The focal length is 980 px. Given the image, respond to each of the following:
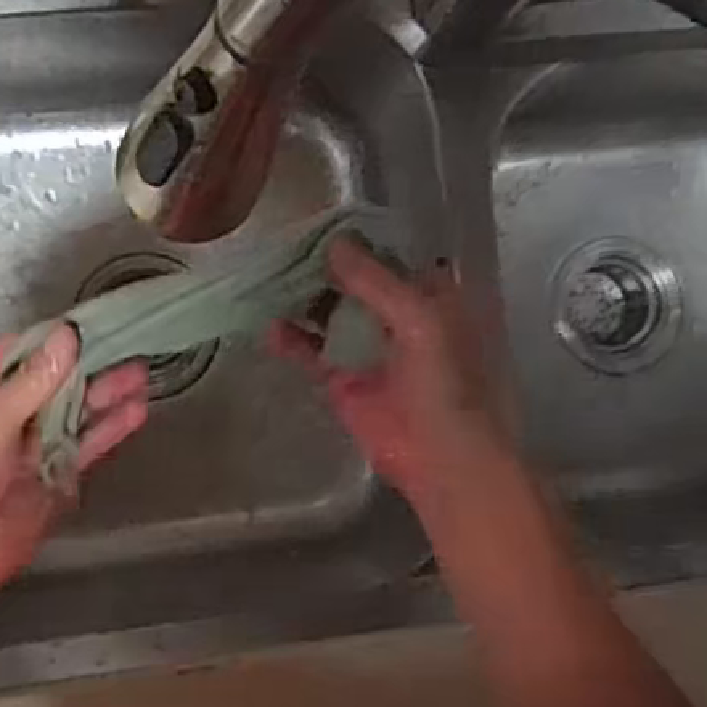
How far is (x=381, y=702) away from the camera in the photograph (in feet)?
1.759

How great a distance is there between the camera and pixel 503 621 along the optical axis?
17.90 inches

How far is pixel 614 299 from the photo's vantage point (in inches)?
34.78

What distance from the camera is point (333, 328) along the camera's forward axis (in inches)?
18.62

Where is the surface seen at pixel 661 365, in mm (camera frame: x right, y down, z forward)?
(254, 9, 830)

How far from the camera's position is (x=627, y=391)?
839 millimetres

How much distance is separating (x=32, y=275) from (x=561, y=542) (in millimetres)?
462

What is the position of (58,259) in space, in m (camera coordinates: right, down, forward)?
(-0.228, -0.073, 0.745)

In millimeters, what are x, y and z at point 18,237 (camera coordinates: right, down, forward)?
(-257, -90, 736)

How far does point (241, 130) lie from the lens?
11.12 inches

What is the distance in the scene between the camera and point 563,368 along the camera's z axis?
83.3cm

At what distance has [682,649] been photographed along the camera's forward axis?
76.6 centimetres

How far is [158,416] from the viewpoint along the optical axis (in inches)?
29.65
